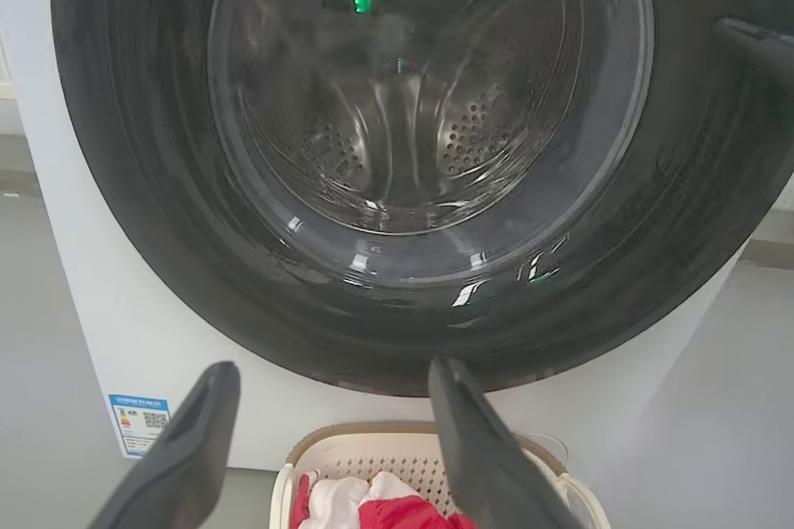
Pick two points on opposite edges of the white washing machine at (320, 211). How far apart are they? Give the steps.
Actual span ~ 55.1 cm
Opposite edges: (48, 211), (765, 211)
Span in the image = 765 - 48 = 717 px
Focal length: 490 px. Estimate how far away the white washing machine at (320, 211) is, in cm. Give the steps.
Depth = focal length * actual span / span in the image = 490 * 55.1 / 717 = 37.7 cm
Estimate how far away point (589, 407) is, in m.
0.52
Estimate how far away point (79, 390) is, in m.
0.74
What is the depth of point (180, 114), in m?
0.35
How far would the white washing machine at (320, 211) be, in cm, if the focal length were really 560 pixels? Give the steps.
Depth = focal length * actual span / span in the image = 560 * 55.1 / 717 = 43.0 cm
